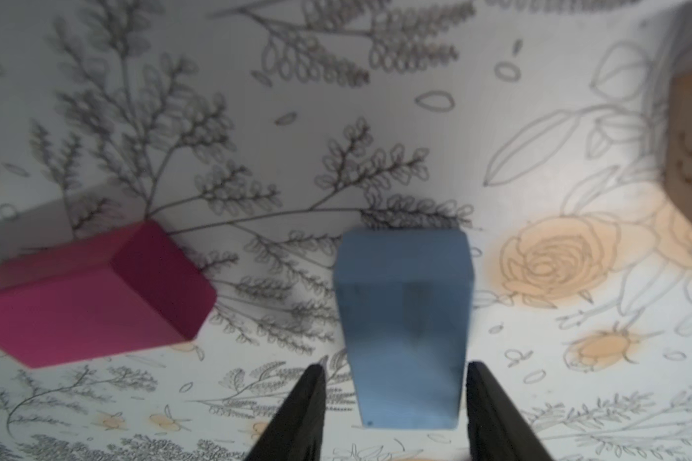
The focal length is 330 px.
Prompt: What's the planar correction from the current tool axis to the magenta wooden block seen at (109, 295)? Reply in plain English.
Response: In the wrist camera view, aligning the jaws with the magenta wooden block seen at (109, 295) takes a move of 64 millimetres to the left and 34 millimetres up.

Prompt: Is the gap between the fingertips and the blue block seen at (404, 274) smaller than 110 millimetres? Write 1 for yes and 0 for no.
Response: 1

